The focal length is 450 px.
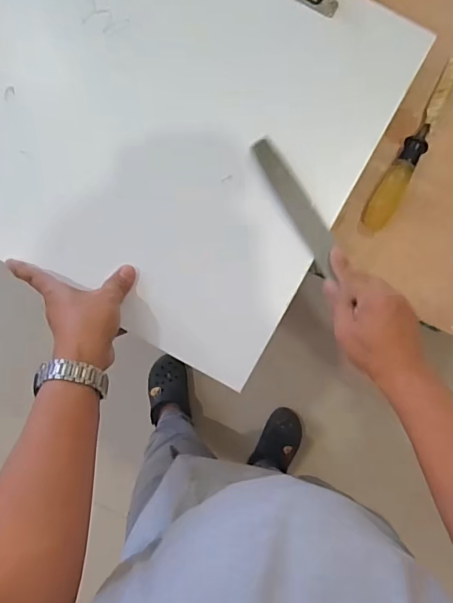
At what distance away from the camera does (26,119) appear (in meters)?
0.53

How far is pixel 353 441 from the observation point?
1.20 meters

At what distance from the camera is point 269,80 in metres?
0.56

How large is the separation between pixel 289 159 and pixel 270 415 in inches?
32.53

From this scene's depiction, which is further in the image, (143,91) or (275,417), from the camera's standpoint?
(275,417)

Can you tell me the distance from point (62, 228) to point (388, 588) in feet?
1.50

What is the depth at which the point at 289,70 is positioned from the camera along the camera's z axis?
558 millimetres

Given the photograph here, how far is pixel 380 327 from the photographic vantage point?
0.44m

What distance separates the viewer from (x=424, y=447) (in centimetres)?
38.8

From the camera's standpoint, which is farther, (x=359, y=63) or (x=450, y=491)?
(x=359, y=63)

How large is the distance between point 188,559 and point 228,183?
1.259ft

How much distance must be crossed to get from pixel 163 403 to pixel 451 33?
3.262 ft

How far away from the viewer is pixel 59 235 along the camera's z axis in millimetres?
512

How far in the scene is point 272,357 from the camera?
126.6 centimetres

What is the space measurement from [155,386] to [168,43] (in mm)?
873

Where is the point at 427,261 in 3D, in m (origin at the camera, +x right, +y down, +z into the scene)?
(0.242, -0.048, 0.535)

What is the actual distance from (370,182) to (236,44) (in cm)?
22.5

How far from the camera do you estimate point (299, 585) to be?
25.6 cm

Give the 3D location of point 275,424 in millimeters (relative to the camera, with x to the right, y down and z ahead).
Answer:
(135, 336, 1205)

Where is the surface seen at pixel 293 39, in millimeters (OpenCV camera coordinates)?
(81, -309, 551)

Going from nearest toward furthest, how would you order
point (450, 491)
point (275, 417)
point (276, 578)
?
point (276, 578) → point (450, 491) → point (275, 417)

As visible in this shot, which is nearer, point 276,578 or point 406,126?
point 276,578

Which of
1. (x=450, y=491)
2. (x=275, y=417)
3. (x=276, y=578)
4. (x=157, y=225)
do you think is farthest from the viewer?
(x=275, y=417)
